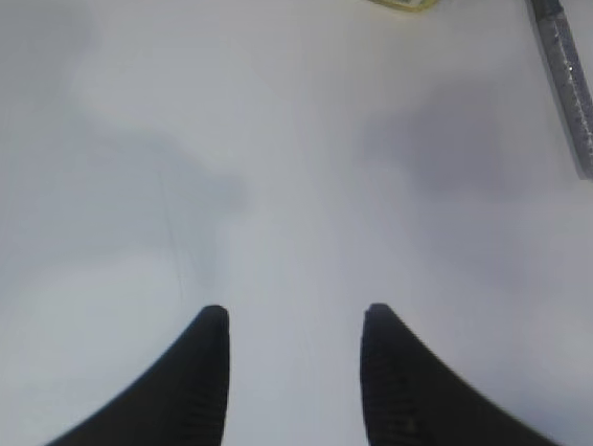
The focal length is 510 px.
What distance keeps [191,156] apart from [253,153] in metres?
0.034

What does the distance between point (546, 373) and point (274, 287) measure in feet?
0.525

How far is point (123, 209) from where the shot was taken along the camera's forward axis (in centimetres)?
27.7

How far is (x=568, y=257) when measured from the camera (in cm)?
29.9

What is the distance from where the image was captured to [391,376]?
0.307 ft

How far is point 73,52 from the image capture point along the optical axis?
0.904ft

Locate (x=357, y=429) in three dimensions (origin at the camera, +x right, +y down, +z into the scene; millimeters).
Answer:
(33, 112, 287)

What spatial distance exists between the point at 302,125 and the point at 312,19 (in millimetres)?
60

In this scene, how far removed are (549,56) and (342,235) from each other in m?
0.157

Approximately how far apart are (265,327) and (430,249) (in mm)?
102

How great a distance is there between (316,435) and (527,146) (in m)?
0.200

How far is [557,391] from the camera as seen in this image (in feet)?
0.977

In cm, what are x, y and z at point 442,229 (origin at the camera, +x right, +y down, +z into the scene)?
(8.2, 0.4, 29.3)

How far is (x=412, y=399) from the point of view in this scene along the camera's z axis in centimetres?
8.2

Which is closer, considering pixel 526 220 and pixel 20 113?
pixel 20 113

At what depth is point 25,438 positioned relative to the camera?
0.272m

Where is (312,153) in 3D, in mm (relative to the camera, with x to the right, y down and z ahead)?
(9, -39, 286)

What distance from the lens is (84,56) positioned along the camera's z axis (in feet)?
0.906

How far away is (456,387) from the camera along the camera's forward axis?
85 mm
